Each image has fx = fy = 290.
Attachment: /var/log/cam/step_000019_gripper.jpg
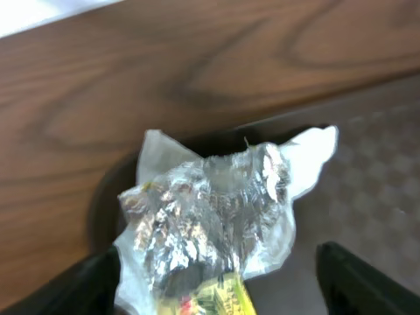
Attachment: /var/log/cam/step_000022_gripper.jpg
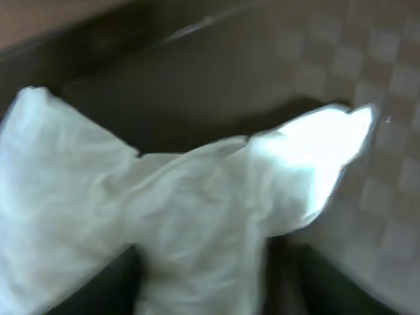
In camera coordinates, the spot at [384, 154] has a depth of 4.4 inches.
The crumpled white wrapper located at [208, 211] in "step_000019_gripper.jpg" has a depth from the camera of 6.1 inches.
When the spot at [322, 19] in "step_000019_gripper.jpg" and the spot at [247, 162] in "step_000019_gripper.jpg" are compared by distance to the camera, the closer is the spot at [247, 162] in "step_000019_gripper.jpg".
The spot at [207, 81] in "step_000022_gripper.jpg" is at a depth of 4.7 inches.
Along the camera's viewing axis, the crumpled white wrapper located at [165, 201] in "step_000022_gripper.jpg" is 3.9 inches out.
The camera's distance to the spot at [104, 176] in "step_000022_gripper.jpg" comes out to 4.2 inches.
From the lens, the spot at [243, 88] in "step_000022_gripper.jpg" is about 4.6 inches away.
